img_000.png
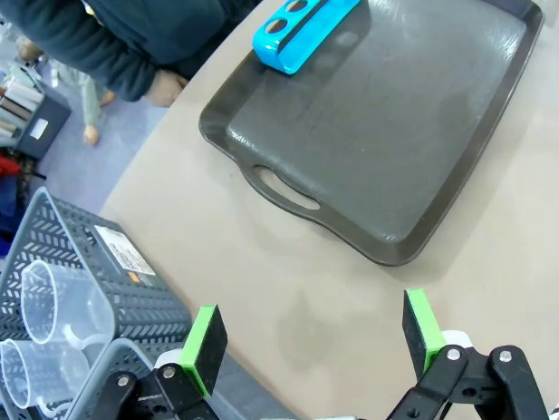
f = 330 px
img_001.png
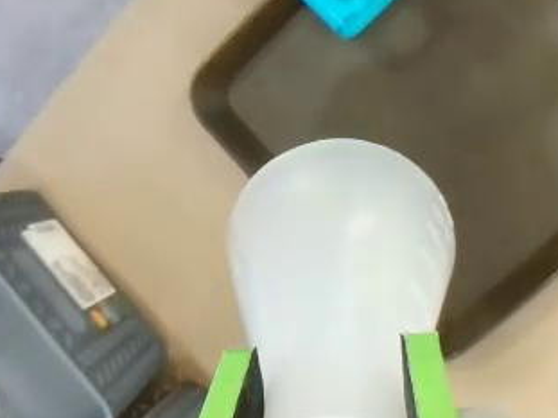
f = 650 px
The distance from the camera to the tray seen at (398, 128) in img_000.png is 31.4 centimetres.
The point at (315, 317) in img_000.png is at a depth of 30.4 centimetres.
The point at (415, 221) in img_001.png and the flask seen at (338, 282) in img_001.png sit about 4.6 centimetres from each other.
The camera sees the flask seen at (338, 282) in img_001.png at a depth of 17.2 centimetres.
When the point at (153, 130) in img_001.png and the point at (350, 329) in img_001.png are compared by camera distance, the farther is the point at (153, 130) in img_001.png.
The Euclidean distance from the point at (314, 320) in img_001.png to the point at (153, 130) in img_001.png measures 38.9 centimetres.
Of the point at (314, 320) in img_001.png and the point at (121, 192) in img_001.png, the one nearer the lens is the point at (314, 320) in img_001.png.
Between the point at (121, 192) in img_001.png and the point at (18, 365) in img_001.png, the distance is 21.2 centimetres.
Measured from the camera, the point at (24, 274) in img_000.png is 30.5 centimetres away.
